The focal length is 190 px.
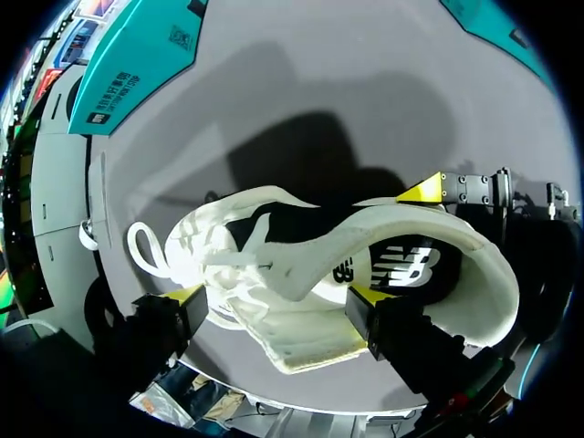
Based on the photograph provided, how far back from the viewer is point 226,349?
0.261 m

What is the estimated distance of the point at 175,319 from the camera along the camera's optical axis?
0.064 m

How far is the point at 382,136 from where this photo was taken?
143 millimetres

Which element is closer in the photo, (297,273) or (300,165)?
(297,273)

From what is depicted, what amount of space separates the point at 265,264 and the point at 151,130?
1.026 ft

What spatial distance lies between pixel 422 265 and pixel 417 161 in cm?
8.9

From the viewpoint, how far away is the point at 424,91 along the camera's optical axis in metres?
0.117

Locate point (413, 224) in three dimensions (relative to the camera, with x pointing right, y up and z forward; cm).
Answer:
(6.3, -0.3, 7.9)

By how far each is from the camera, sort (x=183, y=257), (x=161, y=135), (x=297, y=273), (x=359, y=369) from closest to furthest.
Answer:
(x=297, y=273) → (x=183, y=257) → (x=359, y=369) → (x=161, y=135)

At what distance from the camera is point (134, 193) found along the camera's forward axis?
0.283 meters

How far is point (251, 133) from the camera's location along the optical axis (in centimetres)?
18.4

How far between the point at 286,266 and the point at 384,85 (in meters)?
0.178

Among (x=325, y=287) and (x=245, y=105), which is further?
(x=245, y=105)

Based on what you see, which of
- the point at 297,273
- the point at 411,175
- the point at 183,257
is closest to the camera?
the point at 297,273

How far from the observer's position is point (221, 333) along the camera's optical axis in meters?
0.255

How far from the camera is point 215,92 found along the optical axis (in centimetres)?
19.1

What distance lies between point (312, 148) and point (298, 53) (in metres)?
0.115

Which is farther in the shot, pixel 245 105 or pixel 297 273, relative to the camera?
pixel 245 105

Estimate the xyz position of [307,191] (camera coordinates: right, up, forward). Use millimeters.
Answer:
(20, 25, 174)

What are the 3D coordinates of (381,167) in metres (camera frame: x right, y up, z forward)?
(0.083, 0.044, 0.148)

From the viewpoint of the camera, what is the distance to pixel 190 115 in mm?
209

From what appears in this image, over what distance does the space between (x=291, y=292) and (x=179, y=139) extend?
0.818 ft

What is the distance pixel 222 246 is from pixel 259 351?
0.205 metres
